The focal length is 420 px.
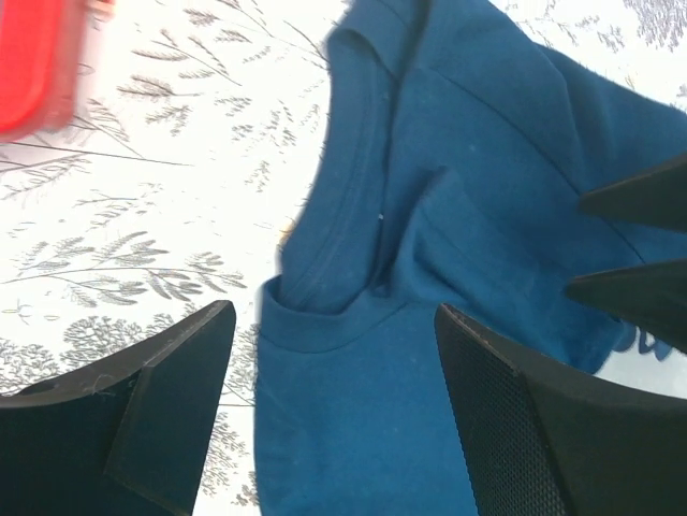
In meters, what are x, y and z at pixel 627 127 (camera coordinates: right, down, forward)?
(0.184, -0.085, 0.262)

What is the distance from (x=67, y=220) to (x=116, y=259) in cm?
2.8

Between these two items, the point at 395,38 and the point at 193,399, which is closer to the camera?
the point at 193,399

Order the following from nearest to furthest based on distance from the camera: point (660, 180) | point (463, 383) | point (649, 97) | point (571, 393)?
point (571, 393)
point (463, 383)
point (660, 180)
point (649, 97)

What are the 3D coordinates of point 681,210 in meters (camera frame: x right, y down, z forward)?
(0.173, -0.026, 0.208)

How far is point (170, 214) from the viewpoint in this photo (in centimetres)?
20.7

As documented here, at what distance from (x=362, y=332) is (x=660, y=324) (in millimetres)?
137

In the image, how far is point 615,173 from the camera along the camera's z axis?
0.26 meters

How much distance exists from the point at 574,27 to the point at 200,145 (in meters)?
0.23

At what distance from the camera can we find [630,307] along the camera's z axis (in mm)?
184

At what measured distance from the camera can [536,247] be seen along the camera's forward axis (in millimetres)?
253

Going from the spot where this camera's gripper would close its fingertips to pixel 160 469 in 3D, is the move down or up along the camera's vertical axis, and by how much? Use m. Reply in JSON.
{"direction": "down", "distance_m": 0.027}

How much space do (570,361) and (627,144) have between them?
0.464 feet

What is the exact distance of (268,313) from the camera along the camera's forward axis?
211 millimetres

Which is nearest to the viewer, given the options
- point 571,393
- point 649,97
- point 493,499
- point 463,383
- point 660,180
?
point 571,393

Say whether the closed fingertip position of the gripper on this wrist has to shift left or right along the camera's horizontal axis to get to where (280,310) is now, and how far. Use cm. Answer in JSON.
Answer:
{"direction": "left", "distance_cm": 2.5}

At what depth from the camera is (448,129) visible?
0.762ft

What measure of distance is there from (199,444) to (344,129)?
0.17 m

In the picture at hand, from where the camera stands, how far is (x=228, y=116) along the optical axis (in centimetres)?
21.0

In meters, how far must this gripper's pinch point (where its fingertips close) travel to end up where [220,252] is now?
0.09

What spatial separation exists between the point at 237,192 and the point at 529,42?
186mm

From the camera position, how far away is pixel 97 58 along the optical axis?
0.19 m

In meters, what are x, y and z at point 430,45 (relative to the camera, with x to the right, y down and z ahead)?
(0.052, -0.117, 0.226)

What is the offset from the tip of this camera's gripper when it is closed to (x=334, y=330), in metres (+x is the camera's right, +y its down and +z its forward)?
(0.001, 0.018, 0.071)

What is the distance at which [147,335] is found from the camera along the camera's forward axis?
0.21m

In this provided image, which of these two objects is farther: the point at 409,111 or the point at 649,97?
the point at 649,97
